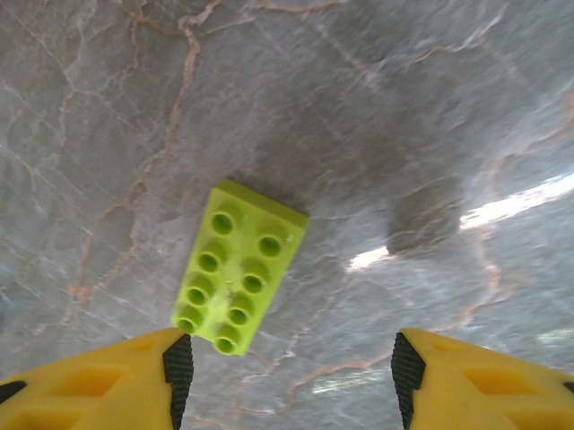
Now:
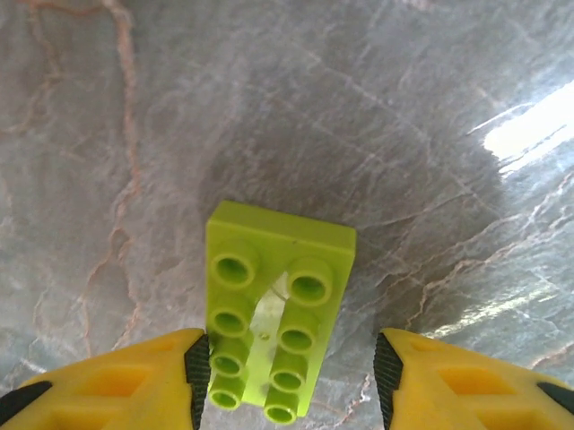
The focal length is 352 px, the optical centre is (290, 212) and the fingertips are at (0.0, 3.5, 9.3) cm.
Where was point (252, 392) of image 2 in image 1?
[208, 328]
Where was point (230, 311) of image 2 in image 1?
[211, 254]
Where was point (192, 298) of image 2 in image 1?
[180, 247]
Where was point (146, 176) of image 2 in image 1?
[175, 149]
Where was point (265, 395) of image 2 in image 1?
[217, 331]
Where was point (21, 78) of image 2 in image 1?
[109, 62]
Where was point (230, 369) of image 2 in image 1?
[198, 300]
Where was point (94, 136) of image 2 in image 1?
[147, 112]
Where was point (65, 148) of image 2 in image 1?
[122, 115]
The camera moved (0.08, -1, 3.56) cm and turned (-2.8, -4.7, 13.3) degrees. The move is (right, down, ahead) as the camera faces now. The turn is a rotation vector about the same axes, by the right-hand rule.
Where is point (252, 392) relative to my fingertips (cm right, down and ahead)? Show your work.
Match in image 1: (208, 328)
Lens distortion: small
Corrected for the turn = (208, 328) rotated by (2.8, 4.7, -13.3) degrees = (265, 320)
Shift in y = 320 − 392 = -72 px
Pixels from centre = 320 − 212 = 108 px
Depth = (focal length × move down − pixels from centre × move ahead) ÷ shift = (352 × (-1) − 108 × 3.56) ÷ (-72) = (-352 − 384.48) ÷ (-72) = -736.48 ÷ (-72) = 10.2 cm
Right of the camera = (x − centre x) × depth ÷ focal length = (252 − 290) × 10.2 ÷ 352 = -1.1 cm
Down from the camera = (y − centre y) × depth ÷ focal length = (392 − 212) × 10.2 ÷ 352 = 5.2 cm
Offset = (right, down, depth) − fingertips = (-1.1, 5.2, 10.2) − (0.0, 3.5, 9.3) = (-1.1, 1.7, 0.9) cm
Between the fingers? no
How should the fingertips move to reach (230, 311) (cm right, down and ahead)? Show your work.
Match in image 1: (211, 254)
Lens distortion: small
Corrected for the turn = (211, 254) rotated by (2.8, 4.7, -13.3) degrees = (250, 250)
Shift in y = 250 − 311 = -61 px
Pixels from centre = 250 − 212 = 38 px
Depth = (focal length × move down − pixels from centre × move ahead) ÷ shift = (352 × (-1) − 38 × 3.56) ÷ (-61) = (-352 − 135.28) ÷ (-61) = -487.28 ÷ (-61) = 8.0 cm
Right of the camera = (x − centre x) × depth ÷ focal length = (230 − 290) × 8.0 ÷ 352 = -1.4 cm
Down from the camera = (y − centre y) × depth ÷ focal length = (311 − 212) × 8.0 ÷ 352 = 2.2 cm
Offset = (right, down, depth) − fingertips = (-1.4, 2.2, 8.0) − (0.0, 3.5, 9.3) = (-1.4, -1.3, -1.3) cm
Between the fingers? maybe
